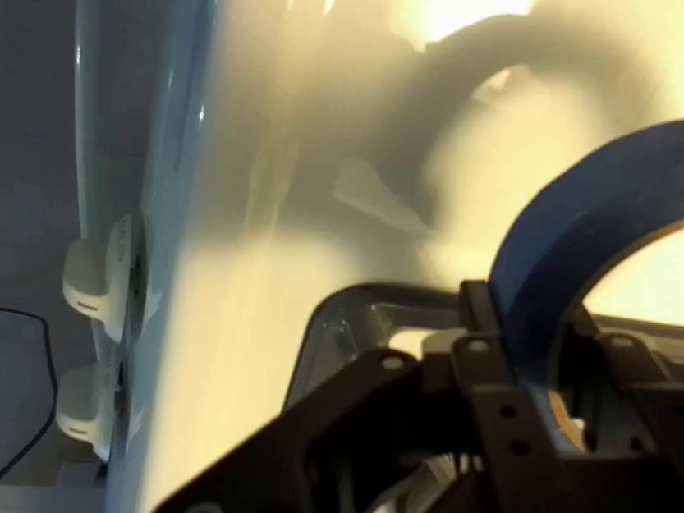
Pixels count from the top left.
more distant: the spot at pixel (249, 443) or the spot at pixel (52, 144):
the spot at pixel (52, 144)
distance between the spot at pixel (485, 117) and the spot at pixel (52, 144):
1101mm
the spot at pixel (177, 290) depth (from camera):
206mm
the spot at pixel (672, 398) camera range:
95mm
